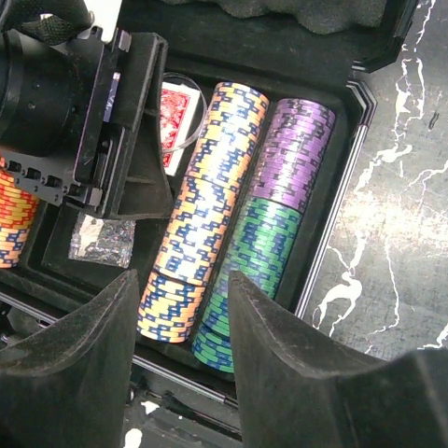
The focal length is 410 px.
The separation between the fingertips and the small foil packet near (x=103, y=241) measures 18.5 cm.
